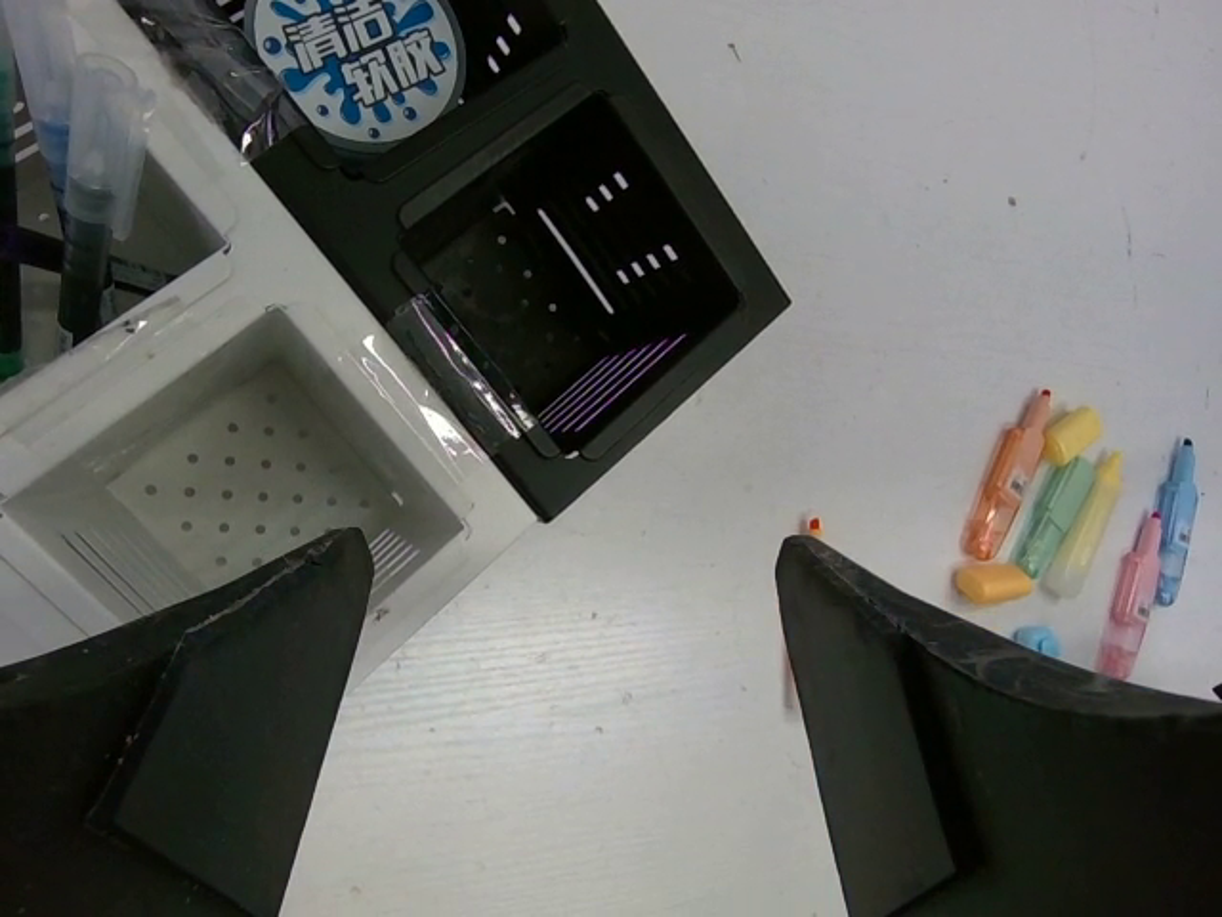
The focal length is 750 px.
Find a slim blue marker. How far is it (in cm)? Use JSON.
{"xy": [1177, 495], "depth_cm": 50.5}
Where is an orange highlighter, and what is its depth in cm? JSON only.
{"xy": [1016, 459], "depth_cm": 44.3}
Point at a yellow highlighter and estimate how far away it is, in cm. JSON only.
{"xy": [1072, 564], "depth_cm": 46.5}
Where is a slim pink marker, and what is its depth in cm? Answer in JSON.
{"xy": [1138, 568], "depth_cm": 49.2}
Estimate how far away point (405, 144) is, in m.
0.193
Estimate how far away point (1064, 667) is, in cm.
8.0
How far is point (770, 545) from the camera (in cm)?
39.4
